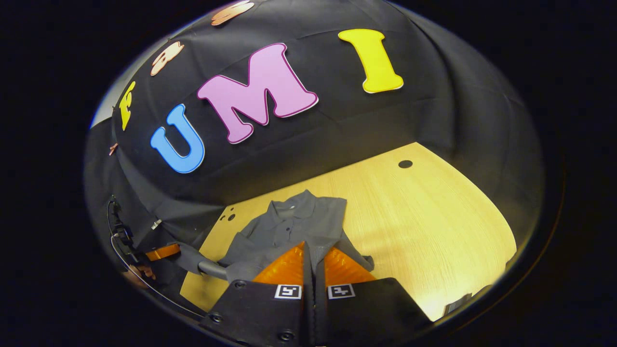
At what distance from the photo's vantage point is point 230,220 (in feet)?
2.32

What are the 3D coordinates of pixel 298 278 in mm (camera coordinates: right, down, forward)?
(-7, 74, 81)

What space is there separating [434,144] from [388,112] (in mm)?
291

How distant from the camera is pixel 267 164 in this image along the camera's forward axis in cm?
61.2

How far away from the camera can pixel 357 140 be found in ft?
1.83

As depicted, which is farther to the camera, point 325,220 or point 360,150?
point 360,150

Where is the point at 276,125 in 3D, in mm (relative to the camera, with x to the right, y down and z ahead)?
(-112, -203, 491)

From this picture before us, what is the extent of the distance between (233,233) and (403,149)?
0.86m

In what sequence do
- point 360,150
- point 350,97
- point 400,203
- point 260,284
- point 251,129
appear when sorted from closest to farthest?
point 260,284, point 400,203, point 350,97, point 251,129, point 360,150

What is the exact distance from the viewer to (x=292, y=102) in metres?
0.44

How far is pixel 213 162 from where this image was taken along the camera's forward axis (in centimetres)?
57.1

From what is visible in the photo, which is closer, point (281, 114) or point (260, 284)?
point (260, 284)

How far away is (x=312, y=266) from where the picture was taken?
10.1 cm

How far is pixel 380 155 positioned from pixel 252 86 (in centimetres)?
57.6

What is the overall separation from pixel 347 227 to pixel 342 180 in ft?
0.81

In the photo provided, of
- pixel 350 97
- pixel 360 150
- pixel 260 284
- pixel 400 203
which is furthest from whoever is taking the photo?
pixel 360 150

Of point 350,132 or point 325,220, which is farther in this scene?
point 350,132

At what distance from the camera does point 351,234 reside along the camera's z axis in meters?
0.36

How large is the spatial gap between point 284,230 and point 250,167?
1.066 feet

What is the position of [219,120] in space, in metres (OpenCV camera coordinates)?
(-0.321, -0.231, 0.452)

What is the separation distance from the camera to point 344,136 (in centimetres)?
54.3

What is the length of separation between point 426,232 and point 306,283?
32.5cm

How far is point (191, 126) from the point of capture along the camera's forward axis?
44.6 cm
